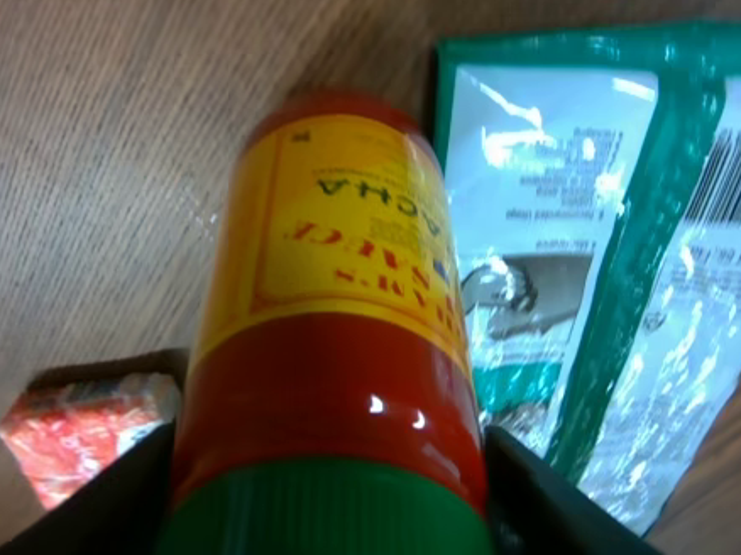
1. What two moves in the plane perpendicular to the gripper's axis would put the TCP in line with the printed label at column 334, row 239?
0.1cm to the right, then 3.2cm up
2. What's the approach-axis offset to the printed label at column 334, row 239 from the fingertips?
1.8cm
